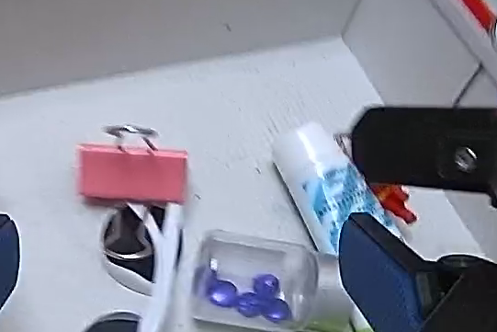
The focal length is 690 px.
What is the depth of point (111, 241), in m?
0.31
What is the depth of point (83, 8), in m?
0.34
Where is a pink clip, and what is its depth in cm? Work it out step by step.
Location: (118, 173)
Opposite edges: (78, 163), (185, 165)
Apparent span = √((185 - 78)² + (165 - 163)²) = 107 px
Physical span ≈ 5.0 cm
Depth = focal length × physical span / apparent span = 690 × 5.0 / 107 = 32.2 cm
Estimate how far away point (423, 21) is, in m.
0.37
